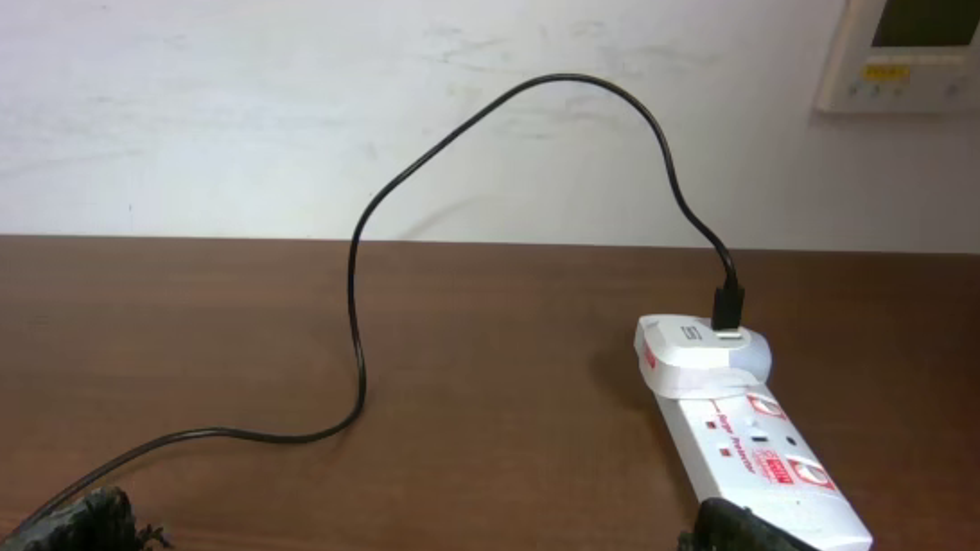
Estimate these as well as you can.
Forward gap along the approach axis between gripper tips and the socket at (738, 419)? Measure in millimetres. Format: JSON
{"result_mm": 206}
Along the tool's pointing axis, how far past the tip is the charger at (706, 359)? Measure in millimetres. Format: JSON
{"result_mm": 226}
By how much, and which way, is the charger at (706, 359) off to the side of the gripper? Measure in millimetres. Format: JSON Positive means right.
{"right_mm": 168}
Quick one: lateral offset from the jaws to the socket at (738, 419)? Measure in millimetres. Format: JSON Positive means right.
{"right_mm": 183}
